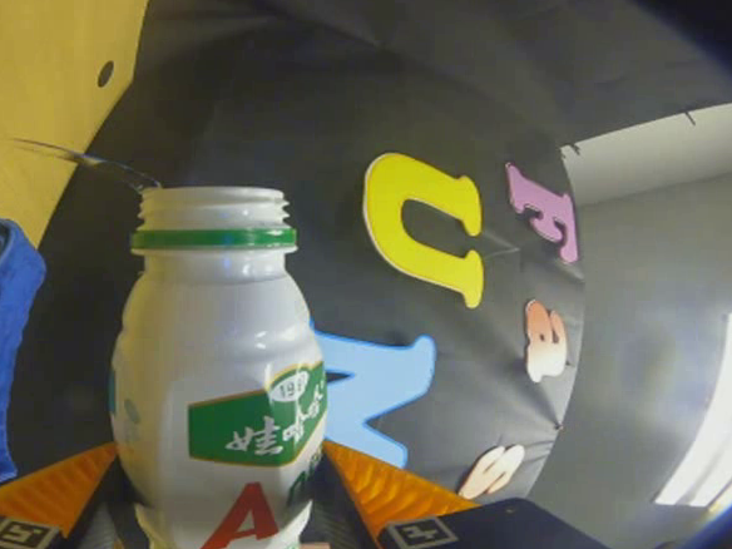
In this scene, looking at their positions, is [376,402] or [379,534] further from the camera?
[376,402]

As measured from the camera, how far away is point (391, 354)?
630mm

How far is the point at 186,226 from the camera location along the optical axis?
0.084 m

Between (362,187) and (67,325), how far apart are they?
1.672 ft

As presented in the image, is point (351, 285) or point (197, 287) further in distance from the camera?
point (351, 285)

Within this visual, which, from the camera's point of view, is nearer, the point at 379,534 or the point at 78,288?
the point at 379,534

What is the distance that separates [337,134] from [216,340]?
60.0 cm

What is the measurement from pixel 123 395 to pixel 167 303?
0.032 metres

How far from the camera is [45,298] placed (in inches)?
14.19

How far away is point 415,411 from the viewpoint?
2.155ft

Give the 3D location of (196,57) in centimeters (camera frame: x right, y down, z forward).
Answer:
(-23.8, -46.7, 53.1)

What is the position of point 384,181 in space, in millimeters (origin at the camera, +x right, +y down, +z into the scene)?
(43, -175, 623)

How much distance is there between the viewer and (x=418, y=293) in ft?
2.179

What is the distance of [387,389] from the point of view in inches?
24.47

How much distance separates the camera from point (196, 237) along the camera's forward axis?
0.082 m

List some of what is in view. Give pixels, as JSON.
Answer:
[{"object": "tilted water bottle", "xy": [218, 391]}]

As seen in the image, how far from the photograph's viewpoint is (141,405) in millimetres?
77

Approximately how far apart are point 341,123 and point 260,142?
0.152 meters
